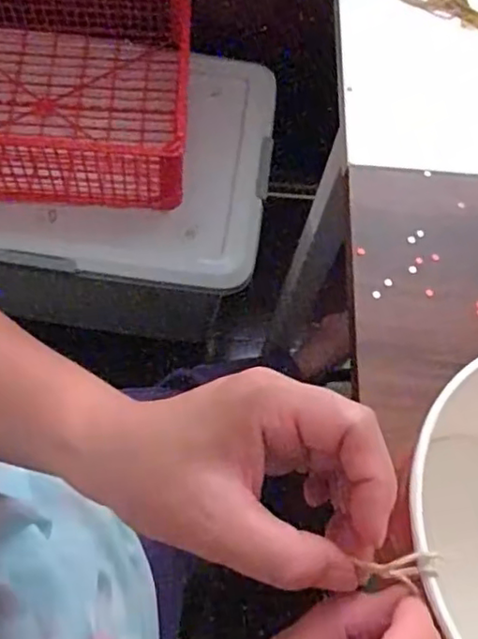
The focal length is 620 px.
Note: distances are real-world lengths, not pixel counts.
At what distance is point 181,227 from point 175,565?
53.9 centimetres

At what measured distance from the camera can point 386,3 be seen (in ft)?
1.829

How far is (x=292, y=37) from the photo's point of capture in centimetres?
99.5

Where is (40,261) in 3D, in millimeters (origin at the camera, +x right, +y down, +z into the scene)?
(-282, -84, 860)

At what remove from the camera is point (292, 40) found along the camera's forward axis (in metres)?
0.998

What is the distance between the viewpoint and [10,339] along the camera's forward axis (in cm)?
31.1

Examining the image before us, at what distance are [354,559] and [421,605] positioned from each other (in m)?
0.026

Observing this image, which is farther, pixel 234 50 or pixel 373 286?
pixel 234 50

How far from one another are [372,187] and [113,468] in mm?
307

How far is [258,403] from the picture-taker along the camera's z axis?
0.744ft

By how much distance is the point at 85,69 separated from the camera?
100.1 cm

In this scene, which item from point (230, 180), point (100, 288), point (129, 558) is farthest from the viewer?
point (230, 180)

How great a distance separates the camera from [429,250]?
0.442 meters

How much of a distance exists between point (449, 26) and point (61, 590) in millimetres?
553

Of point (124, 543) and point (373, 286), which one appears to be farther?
point (124, 543)

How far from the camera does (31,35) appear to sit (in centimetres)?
100.1

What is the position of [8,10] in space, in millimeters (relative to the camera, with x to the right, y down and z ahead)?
(-383, -514, 987)

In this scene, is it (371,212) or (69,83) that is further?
(69,83)

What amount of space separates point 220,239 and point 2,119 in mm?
407

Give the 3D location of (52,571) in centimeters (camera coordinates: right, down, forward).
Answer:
(-12.3, 16.4, 40.6)

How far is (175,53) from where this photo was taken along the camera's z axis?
101.5 cm

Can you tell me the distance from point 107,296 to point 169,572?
46.0cm

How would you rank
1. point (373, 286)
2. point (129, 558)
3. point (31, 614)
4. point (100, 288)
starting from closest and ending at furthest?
point (31, 614) < point (373, 286) < point (129, 558) < point (100, 288)
